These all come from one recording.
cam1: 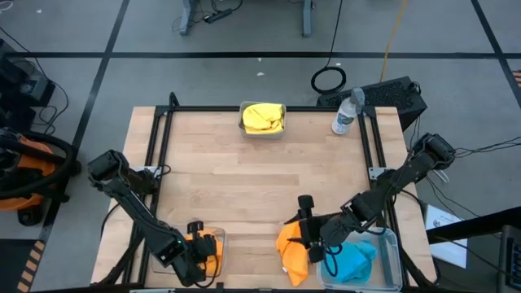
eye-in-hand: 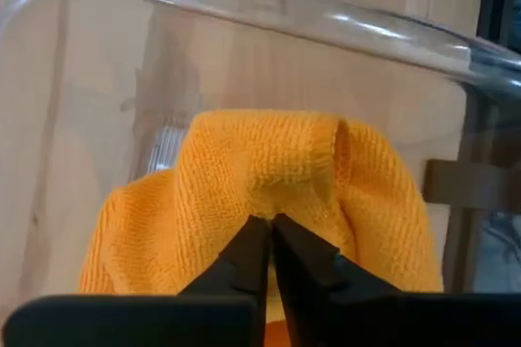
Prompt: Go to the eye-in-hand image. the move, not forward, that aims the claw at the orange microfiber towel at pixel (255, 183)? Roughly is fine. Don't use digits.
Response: zero centimetres to the left and two centimetres up

